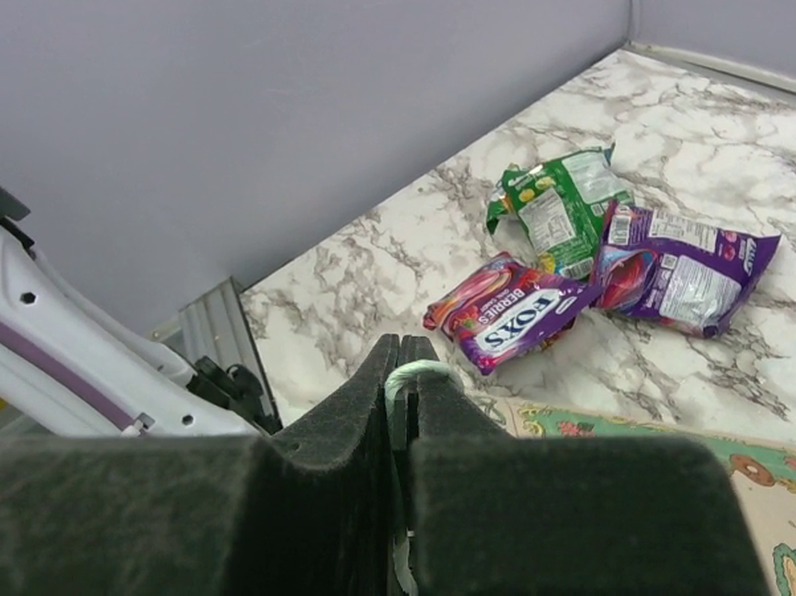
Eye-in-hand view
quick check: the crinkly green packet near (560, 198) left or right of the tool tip right
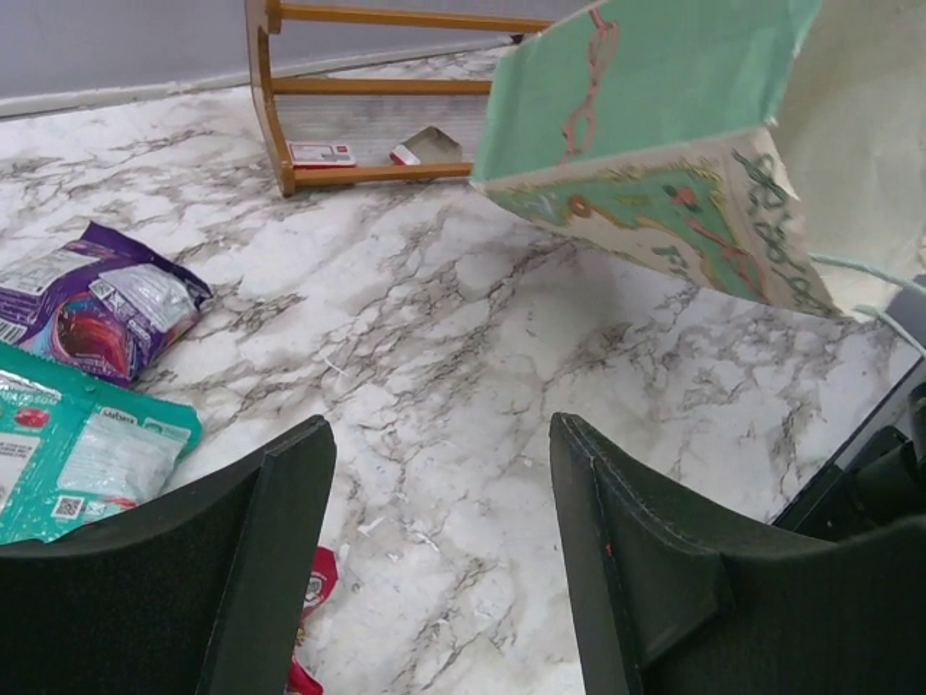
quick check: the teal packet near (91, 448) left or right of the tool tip left
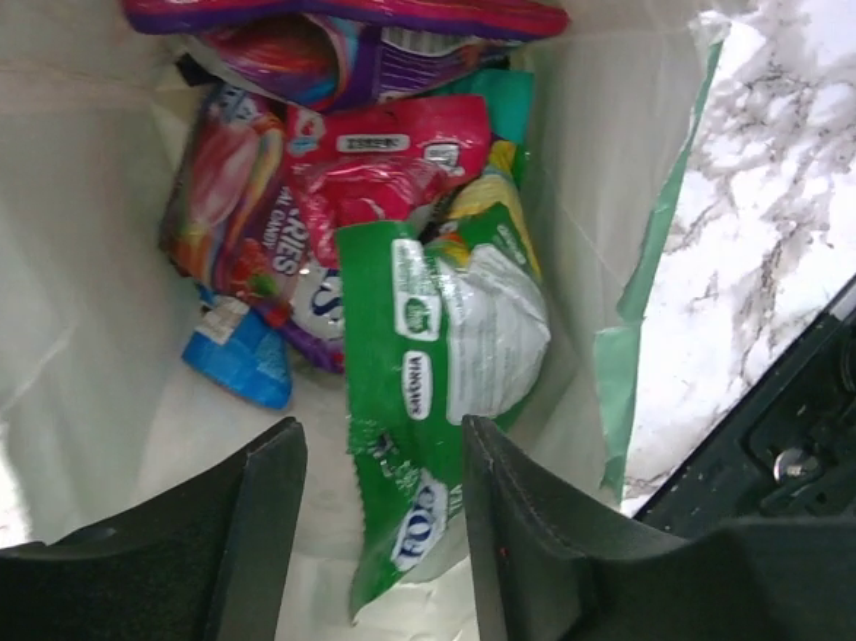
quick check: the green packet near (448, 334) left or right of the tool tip right
